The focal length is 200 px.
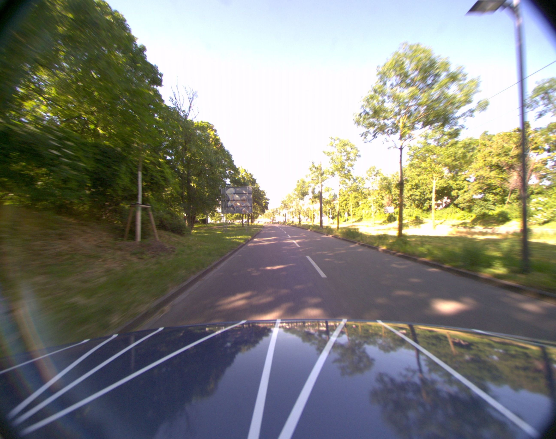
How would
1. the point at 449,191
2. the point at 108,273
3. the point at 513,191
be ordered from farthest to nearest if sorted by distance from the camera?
the point at 449,191 > the point at 513,191 > the point at 108,273

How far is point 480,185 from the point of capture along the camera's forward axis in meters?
24.7

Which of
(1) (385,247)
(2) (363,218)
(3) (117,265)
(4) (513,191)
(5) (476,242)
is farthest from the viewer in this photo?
(2) (363,218)

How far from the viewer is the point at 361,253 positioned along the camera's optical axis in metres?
8.79

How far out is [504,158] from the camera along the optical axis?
833 inches

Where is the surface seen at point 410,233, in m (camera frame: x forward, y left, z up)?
(16.97, -11.43, -1.02)

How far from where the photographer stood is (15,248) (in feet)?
12.4

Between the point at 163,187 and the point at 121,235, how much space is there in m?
2.59

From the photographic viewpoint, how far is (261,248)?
11.4 m

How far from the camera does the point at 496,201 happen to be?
26393 mm

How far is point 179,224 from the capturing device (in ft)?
35.7

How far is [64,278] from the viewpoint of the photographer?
3799mm

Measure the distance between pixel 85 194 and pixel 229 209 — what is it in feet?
51.2

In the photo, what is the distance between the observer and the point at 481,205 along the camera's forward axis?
985 inches

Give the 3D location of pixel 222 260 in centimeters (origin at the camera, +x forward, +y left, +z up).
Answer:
(782, 225, -154)

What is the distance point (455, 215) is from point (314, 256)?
104 feet

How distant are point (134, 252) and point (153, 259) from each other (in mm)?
591

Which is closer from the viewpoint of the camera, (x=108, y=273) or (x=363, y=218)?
(x=108, y=273)

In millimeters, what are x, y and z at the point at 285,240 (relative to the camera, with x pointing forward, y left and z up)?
(15391, -483, -1480)

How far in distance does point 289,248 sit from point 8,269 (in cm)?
938

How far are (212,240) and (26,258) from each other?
8.99m

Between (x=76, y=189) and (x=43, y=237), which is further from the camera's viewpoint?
(x=76, y=189)
